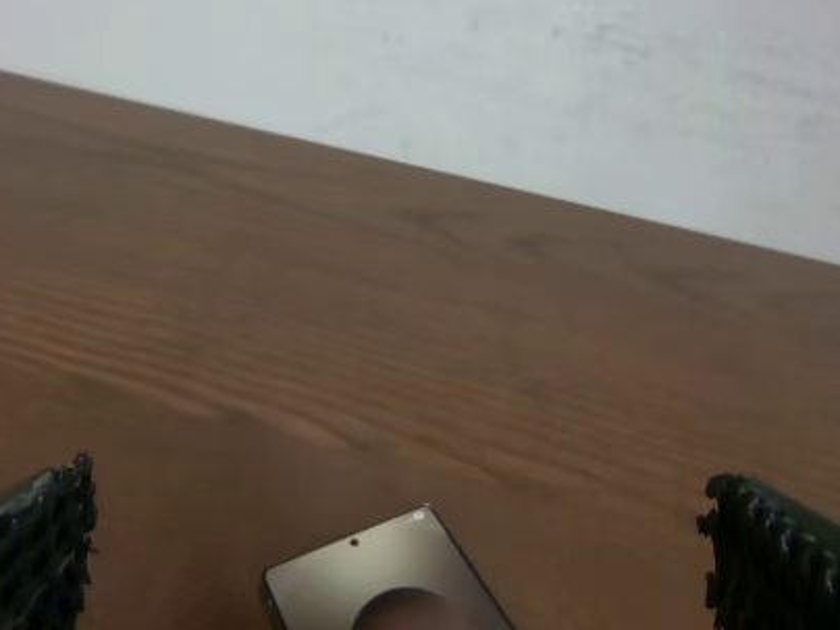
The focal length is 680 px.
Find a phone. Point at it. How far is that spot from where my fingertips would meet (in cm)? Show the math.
Where the fingertips would meet: pixel (410, 512), depth ≈ 9.5 cm
Phone: pixel (381, 591), depth ≈ 25.1 cm
Ahead = object depth − fingertip depth = 25.1 − 9.5 = 15.6 cm
Right of the fingertips ≈ -1.2 cm
Down from the fingertips ≈ 8.5 cm
Straight-line distance = √(ahead² + right² + down²) = √(15.6² + (-1.2)² + 8.5²) = 17.8 cm
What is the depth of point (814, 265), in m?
0.62
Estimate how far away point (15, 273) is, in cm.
37.7
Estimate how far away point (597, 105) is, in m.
0.58
